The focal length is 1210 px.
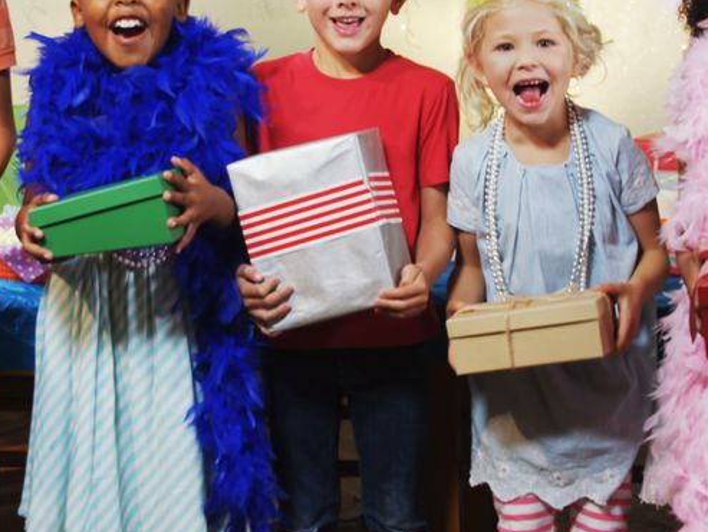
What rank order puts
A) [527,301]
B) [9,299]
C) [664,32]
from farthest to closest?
[664,32]
[9,299]
[527,301]

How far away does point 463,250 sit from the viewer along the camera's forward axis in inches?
73.9

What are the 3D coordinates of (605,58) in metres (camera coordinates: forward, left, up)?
(4.85, -1.02, 0.85)

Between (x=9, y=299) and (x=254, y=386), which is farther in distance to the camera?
(x=9, y=299)

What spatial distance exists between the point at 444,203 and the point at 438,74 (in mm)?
217

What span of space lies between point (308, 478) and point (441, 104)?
0.63 m

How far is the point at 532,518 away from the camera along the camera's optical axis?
178 centimetres

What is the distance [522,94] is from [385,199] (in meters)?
0.26

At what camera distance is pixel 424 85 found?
1.92m

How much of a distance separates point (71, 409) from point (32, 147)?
405mm

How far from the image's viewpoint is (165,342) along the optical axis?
188 centimetres

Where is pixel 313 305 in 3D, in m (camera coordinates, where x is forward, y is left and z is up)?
(1.77, 0.06, -0.06)

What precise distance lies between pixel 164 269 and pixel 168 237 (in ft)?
0.50

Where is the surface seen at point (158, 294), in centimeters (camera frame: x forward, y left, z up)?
(189, 30, -4)

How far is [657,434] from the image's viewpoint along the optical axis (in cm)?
176

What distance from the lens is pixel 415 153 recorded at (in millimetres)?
1918

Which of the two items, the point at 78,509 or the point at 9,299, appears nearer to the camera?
the point at 78,509

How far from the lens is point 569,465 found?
1.77 m

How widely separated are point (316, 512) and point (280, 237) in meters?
0.45

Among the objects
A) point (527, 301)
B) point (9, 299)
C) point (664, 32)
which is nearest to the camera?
point (527, 301)

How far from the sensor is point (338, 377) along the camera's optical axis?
1.91m

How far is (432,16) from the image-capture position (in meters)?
4.93

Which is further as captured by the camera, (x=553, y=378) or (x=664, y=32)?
(x=664, y=32)
